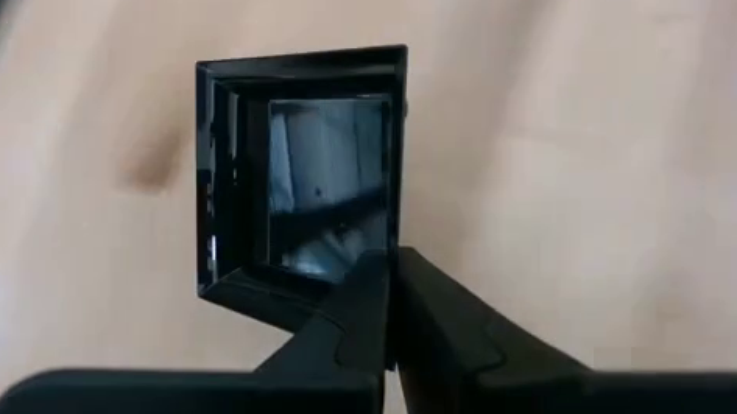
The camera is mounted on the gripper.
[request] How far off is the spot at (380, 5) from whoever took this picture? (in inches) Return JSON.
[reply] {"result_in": 6.3}
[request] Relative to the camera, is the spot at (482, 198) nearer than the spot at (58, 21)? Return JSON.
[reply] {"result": true}
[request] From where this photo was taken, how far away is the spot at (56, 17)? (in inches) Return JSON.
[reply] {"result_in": 6.9}
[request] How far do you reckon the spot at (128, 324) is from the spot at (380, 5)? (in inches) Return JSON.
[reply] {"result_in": 5.1}
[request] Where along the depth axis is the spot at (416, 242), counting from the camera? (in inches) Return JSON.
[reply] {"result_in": 5.8}
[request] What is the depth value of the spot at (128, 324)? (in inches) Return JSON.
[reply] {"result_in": 6.2}
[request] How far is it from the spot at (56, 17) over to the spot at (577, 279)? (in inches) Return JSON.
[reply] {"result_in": 7.8}
